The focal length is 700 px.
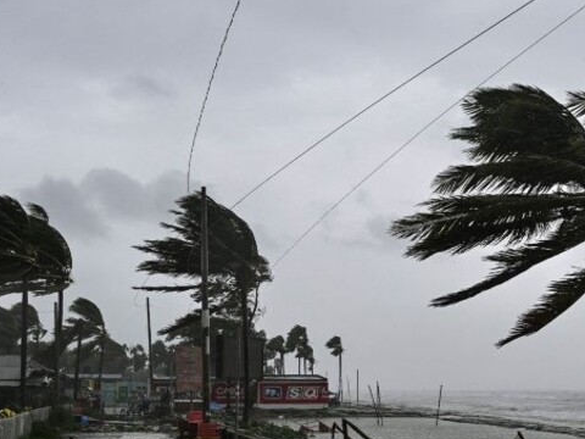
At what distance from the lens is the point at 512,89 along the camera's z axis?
10.8m

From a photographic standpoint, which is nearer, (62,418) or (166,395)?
(62,418)

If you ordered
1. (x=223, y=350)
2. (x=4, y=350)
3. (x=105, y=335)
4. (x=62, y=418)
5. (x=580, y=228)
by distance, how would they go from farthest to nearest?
(x=4, y=350) > (x=105, y=335) > (x=62, y=418) > (x=223, y=350) > (x=580, y=228)

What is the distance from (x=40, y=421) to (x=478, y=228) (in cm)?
1949

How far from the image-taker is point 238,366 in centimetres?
1541

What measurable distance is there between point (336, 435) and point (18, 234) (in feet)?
57.9

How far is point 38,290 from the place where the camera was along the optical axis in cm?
3051

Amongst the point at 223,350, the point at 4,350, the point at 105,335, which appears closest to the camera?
the point at 223,350

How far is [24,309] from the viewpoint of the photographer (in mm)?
26433

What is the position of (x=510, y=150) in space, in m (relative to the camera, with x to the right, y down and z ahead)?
(3.24, -1.03, 10.85)

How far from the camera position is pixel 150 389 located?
171 ft

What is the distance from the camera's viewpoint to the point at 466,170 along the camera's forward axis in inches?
402

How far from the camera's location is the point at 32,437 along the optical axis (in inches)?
826

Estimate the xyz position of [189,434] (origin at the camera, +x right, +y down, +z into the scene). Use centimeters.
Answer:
(-331, 692, 2222)

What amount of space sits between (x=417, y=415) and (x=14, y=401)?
3929cm

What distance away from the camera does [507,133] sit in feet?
35.1

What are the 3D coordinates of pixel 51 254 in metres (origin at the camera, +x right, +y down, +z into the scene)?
(-9.81, 1.42, 27.68)

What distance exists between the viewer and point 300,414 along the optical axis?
53.9m

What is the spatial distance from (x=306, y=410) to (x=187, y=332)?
39.7 ft

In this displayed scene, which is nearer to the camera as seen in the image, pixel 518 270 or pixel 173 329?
pixel 518 270

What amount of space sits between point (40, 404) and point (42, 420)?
10.6m

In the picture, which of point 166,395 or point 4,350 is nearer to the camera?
point 166,395

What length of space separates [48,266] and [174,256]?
17.6 feet
